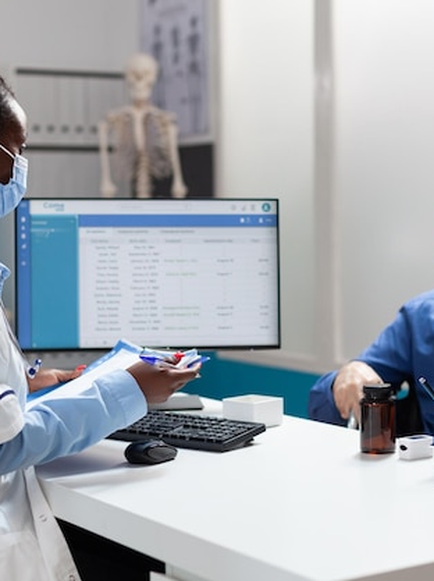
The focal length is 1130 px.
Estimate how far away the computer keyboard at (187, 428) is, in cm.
197.2
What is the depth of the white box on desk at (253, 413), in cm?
211.5
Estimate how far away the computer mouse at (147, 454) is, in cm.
179.1
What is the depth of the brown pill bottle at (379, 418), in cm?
183.9
